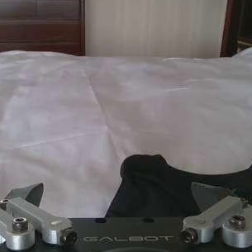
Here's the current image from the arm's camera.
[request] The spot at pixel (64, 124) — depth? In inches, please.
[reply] It's roughly 25.3 inches from the lens.
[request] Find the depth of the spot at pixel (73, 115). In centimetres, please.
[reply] 68.1 centimetres, roughly.
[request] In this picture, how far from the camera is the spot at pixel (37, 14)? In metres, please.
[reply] 2.599 metres from the camera.
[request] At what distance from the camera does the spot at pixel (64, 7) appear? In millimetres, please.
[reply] That's 2640 millimetres.
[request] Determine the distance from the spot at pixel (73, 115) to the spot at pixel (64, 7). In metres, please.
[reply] 2.217 metres
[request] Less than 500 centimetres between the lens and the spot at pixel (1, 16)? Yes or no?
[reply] yes
